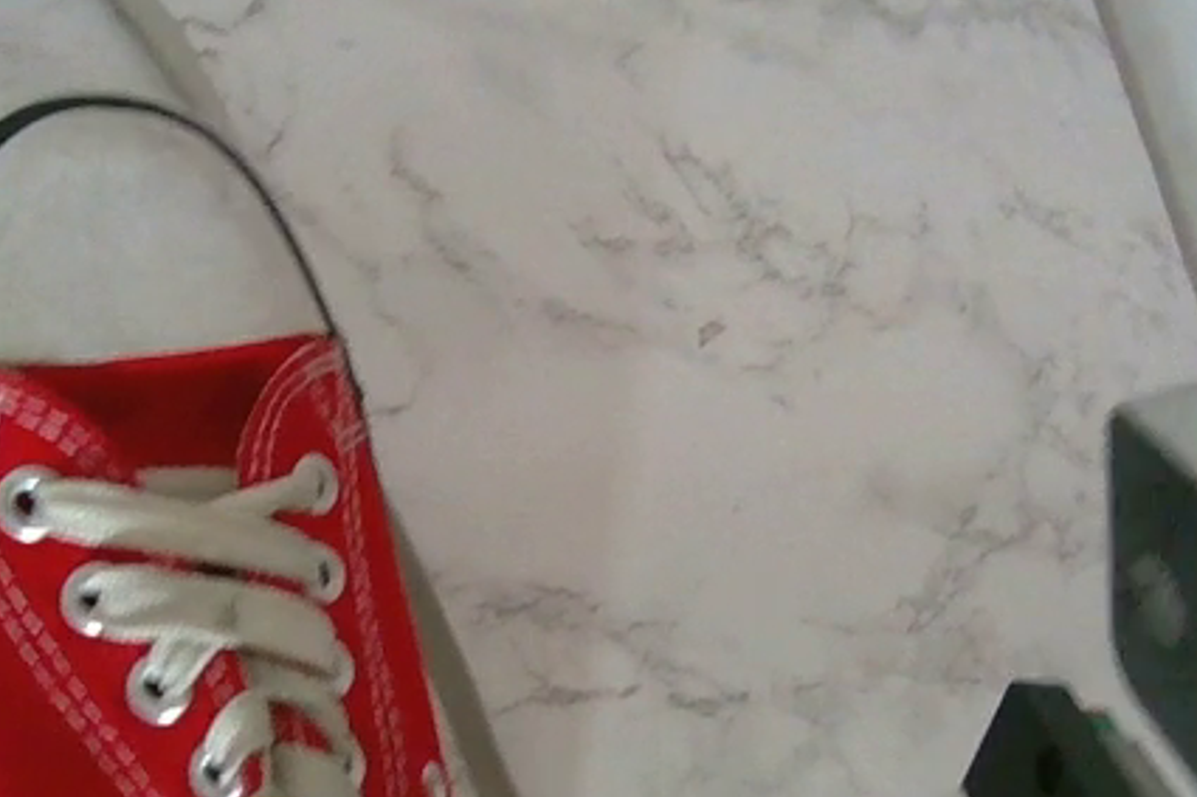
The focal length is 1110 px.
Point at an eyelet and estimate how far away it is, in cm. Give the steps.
Position in the image: (15, 499)
Opposite edges: (16, 538), (26, 468)
Span in pixels = √((26 - 16)² + (538 - 468)²) = 71 px
Real span ≈ 1.0 cm
Depth = focal length · real span / span in pixels = 1110 · 1.0 / 71 = 15.6 cm
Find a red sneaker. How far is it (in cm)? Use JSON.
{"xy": [102, 598], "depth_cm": 15.7}
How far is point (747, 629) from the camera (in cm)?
30.2
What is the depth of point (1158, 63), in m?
0.640
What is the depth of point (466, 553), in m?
0.249
